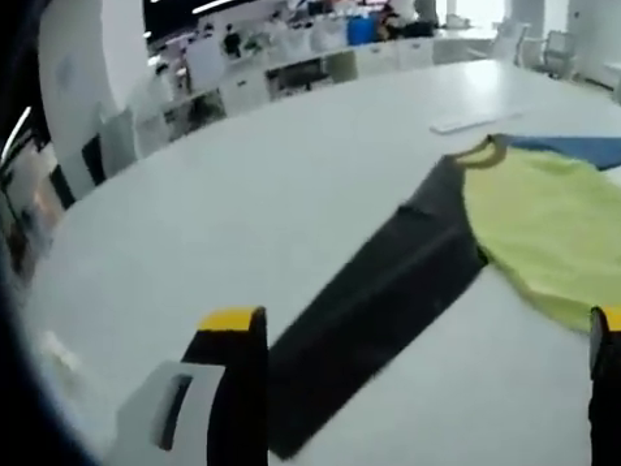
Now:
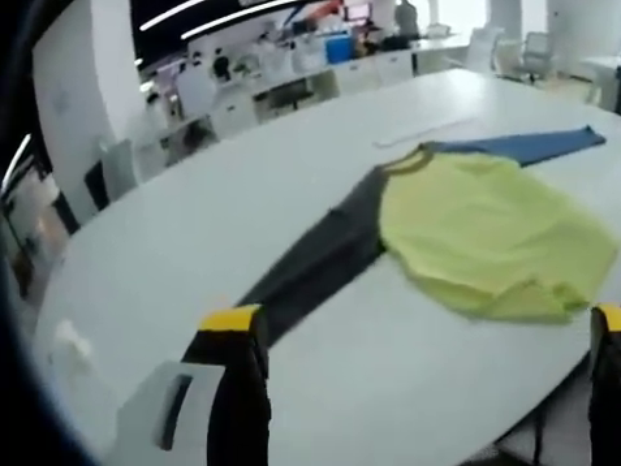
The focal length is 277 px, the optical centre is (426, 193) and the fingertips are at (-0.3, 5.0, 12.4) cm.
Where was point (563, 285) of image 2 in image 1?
out of view
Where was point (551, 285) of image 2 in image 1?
out of view
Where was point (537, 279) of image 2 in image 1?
out of view
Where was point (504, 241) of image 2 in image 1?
[608, 252]
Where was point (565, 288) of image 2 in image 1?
out of view
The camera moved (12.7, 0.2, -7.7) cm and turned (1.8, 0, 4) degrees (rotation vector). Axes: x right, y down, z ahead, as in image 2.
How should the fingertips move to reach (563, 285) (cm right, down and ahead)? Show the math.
Match in image 1: out of view, so can't triangulate
Depth by eye ≈ 28.4 cm
Right of the camera ≈ 16.0 cm
Down from the camera ≈ 10.8 cm
From the fingertips = (right, down, depth) − fingertips = (16.0, 10.8, 28.4) − (-0.3, 5.0, 12.4) = (16.3, 5.8, 16.0) cm
Between the fingers? no
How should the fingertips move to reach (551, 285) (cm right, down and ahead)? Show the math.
Match in image 1: out of view, so can't triangulate
Depth by eye ≈ 28.4 cm
Right of the camera ≈ 14.4 cm
Down from the camera ≈ 10.6 cm
From the fingertips = (right, down, depth) − fingertips = (14.4, 10.6, 28.4) − (-0.3, 5.0, 12.4) = (14.7, 5.6, 16.0) cm
Between the fingers? no
